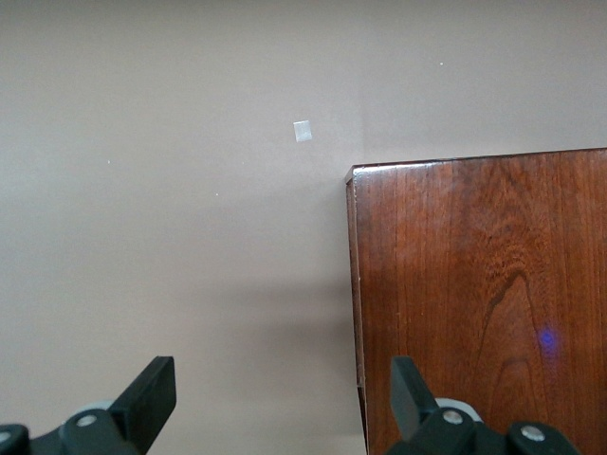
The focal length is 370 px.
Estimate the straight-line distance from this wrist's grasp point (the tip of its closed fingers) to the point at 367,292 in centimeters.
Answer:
21.6

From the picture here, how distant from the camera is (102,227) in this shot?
0.592m

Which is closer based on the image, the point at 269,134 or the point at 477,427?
the point at 477,427

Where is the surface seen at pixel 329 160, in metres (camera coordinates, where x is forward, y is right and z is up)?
(0.563, 0.035, 0.109)

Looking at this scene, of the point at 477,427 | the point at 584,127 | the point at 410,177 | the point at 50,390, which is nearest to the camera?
the point at 477,427

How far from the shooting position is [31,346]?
2.023 feet

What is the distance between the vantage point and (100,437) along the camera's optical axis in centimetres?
10.4

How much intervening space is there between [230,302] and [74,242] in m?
0.276

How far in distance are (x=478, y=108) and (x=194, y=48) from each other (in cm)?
43.8

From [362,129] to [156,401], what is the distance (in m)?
0.496

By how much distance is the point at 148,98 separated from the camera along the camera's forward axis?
569 mm

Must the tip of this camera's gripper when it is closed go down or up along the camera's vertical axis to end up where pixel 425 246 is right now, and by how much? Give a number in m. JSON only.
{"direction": "up", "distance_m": 0.047}

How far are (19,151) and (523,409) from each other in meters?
0.782

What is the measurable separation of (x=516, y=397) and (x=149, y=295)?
525 mm

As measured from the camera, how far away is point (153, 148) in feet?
1.889

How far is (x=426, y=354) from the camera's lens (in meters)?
0.370

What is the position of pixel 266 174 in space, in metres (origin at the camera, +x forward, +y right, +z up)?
(0.570, -0.063, 0.088)

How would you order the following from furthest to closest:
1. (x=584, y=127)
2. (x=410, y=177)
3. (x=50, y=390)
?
(x=50, y=390) → (x=584, y=127) → (x=410, y=177)

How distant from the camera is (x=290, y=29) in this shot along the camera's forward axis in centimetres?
54.9

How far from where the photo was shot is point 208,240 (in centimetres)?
58.4

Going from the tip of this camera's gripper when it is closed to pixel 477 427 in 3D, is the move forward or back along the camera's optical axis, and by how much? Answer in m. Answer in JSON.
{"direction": "back", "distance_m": 0.060}

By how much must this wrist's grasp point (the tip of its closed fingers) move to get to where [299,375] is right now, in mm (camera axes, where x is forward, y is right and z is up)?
(429, -1, -171)

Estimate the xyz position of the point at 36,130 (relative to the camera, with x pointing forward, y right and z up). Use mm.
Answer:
(584, -433, 163)

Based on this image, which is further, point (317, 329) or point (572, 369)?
point (317, 329)

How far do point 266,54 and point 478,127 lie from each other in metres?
0.337

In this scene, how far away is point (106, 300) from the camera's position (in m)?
0.602
